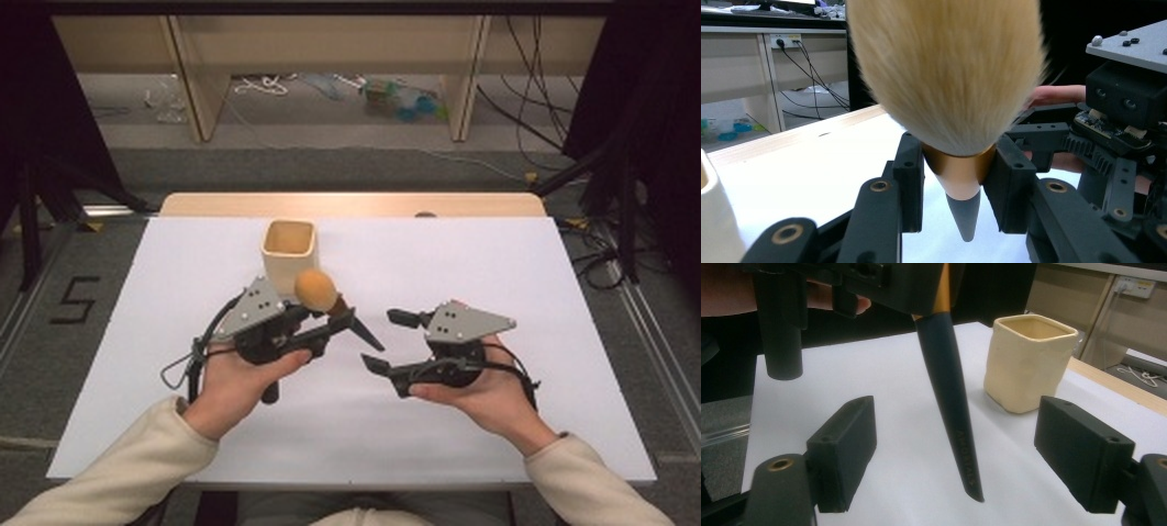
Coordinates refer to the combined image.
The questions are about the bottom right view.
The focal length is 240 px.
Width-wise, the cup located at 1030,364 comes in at 3.9 inches.
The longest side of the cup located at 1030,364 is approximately 5.4 inches.
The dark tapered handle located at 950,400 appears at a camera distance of 4.4 inches.
